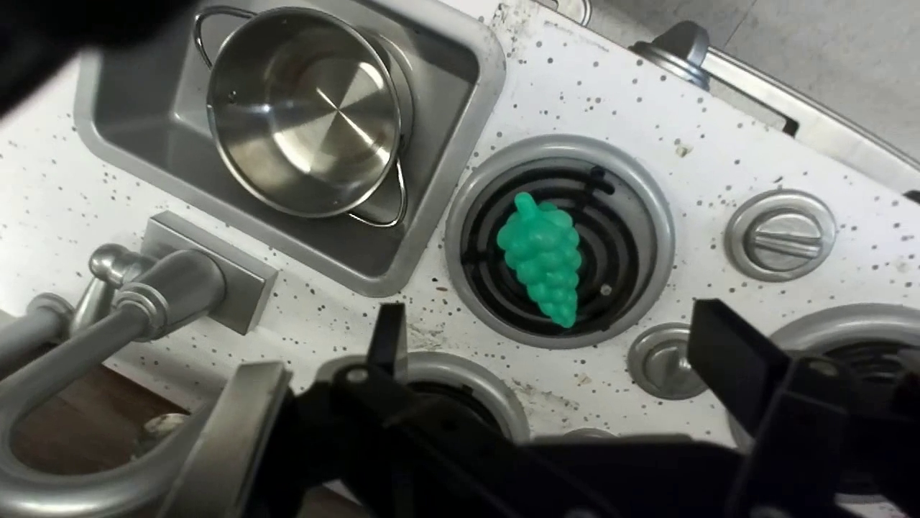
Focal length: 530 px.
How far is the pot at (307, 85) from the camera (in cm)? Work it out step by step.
Real span ≈ 13.1 cm
Edge pixels: (207, 108), (411, 122)
Span in the image = √((411 − 207)² + (122 − 108)²) = 204 px
Distance = focal length × real span ÷ span in the image = 530 × 13.1 ÷ 204 = 34.0 cm
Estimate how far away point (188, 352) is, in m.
0.409
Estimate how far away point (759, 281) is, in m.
0.299
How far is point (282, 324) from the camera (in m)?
0.383
